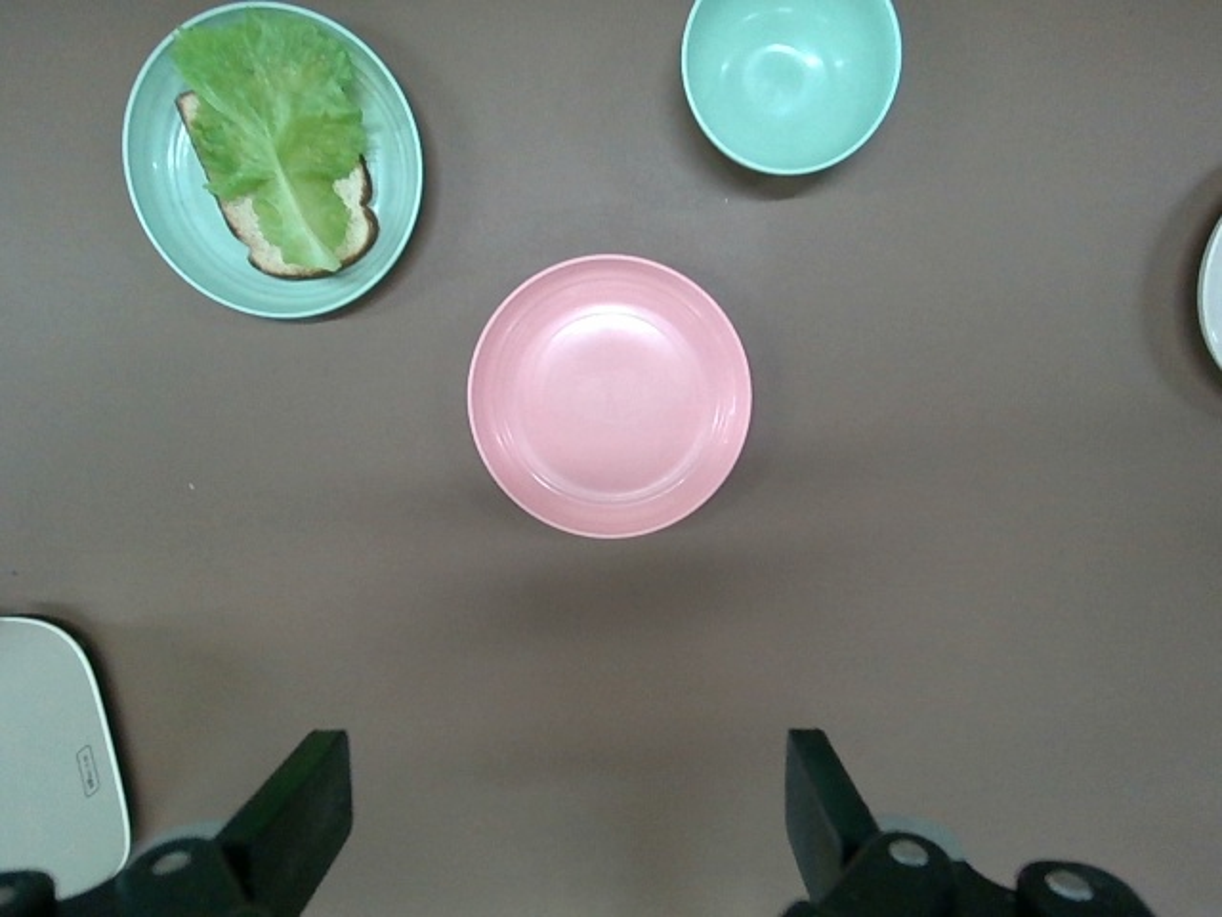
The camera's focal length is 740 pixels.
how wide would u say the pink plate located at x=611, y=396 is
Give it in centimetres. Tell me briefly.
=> About 20 cm, judging by the image.
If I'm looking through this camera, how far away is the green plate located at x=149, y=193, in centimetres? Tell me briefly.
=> Somewhere near 50 cm.
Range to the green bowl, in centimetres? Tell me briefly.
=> 49 cm, roughly.
